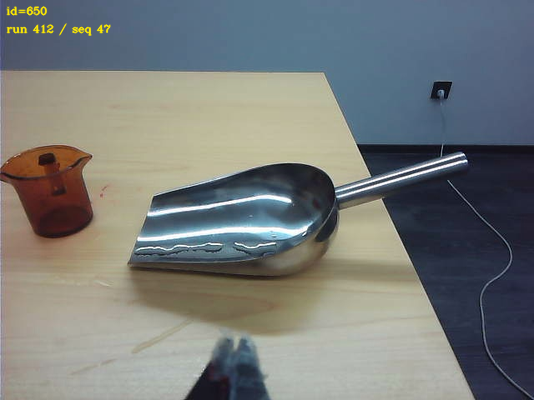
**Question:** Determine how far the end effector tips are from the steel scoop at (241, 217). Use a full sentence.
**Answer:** Measured at the fingertips, my distance to the steel scoop at (241, 217) is 9 inches.

